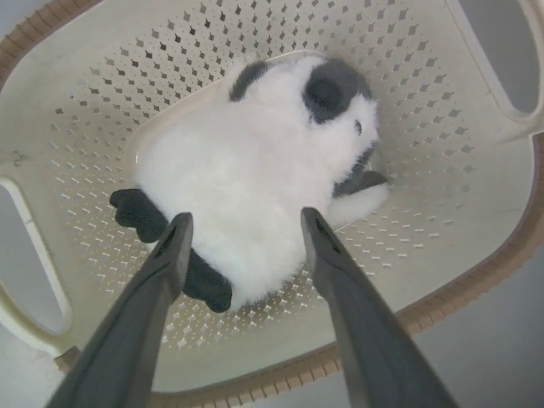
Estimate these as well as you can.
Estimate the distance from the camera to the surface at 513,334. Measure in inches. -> 12.4
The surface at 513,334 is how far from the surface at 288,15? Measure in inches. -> 15.7
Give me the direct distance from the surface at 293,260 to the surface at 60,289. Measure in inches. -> 5.5
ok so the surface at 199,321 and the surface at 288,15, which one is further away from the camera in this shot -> surface at 288,15
